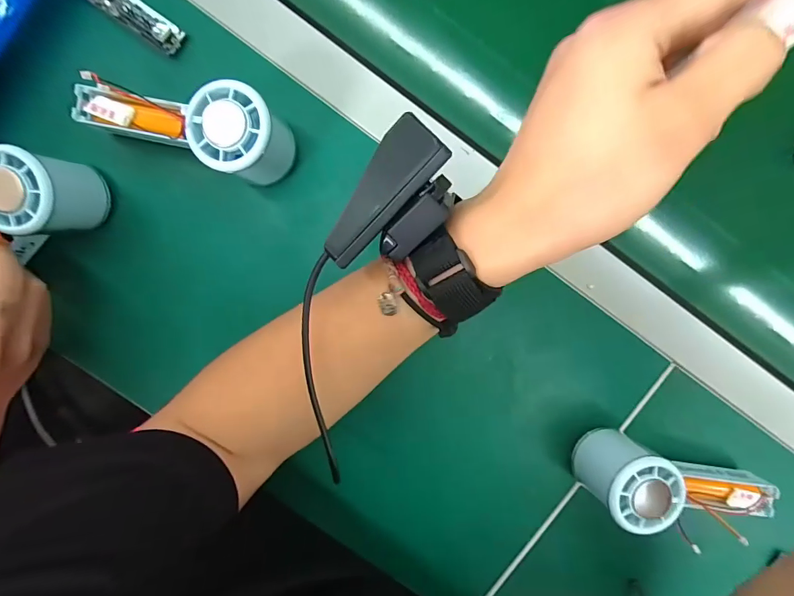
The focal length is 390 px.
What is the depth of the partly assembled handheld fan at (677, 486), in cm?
30.9
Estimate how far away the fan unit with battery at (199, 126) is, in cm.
27.8
